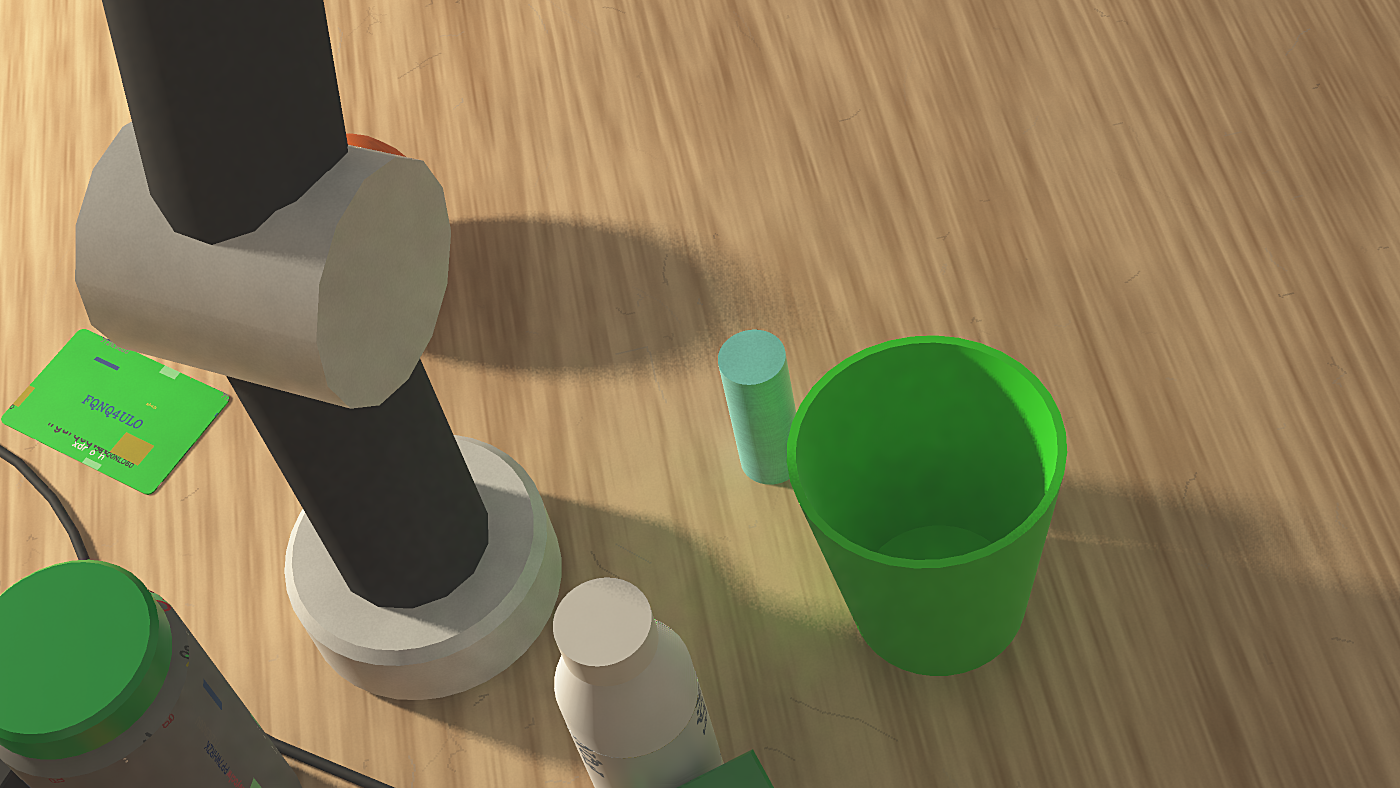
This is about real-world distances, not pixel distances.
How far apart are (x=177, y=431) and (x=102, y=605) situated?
0.224m

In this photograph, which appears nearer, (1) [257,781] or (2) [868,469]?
(1) [257,781]

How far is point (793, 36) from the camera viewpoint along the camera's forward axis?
881mm

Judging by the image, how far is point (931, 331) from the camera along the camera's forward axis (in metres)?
0.774

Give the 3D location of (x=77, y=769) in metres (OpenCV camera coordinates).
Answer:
(-0.183, 0.110, 0.572)

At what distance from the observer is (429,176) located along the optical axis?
1.882 feet

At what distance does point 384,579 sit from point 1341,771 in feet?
1.082

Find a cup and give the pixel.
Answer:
(930, 492)

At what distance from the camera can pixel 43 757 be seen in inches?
22.37

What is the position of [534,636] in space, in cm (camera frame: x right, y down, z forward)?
(-6.1, 8.9, 71.2)

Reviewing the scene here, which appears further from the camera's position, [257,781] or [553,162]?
[553,162]

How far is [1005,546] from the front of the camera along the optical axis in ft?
1.969

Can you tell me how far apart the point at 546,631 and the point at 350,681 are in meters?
0.074

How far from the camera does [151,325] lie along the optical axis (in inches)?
22.07

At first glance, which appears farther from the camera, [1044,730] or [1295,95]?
[1295,95]

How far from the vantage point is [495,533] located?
706 mm

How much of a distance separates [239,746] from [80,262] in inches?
6.62

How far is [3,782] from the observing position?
2.129 ft

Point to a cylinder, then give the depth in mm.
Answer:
(758,402), 699 mm
